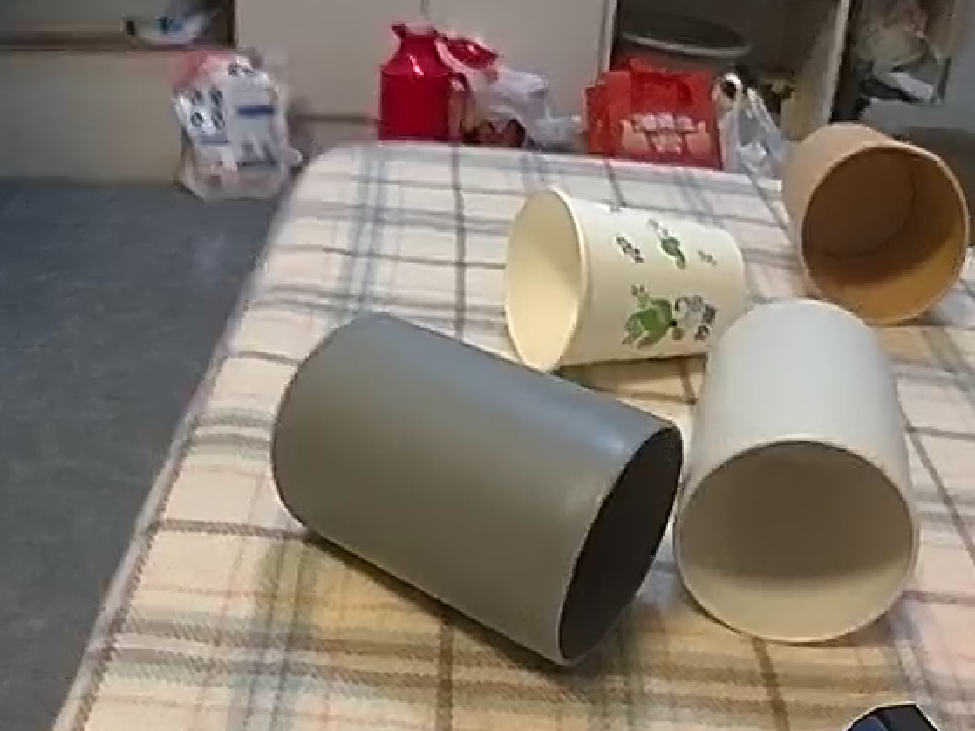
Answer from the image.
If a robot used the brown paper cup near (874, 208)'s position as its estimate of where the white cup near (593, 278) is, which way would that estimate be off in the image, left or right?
Right
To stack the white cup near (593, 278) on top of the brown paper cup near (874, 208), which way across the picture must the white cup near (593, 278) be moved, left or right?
Right
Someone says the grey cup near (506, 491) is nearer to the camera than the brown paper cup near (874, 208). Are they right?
Yes
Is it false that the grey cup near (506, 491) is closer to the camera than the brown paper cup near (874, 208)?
No
